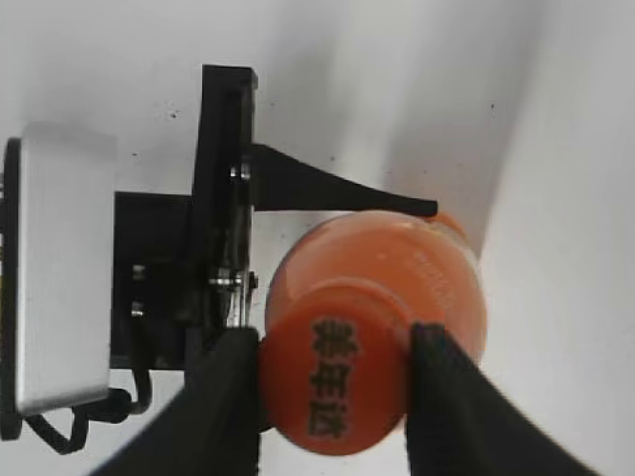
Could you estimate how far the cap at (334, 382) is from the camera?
around 11.5cm
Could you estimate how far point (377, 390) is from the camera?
around 11.4cm
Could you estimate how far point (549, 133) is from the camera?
around 32.9cm
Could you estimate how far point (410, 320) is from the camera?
around 12.0cm
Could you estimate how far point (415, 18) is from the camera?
around 34.1cm
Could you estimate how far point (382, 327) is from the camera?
around 11.4cm
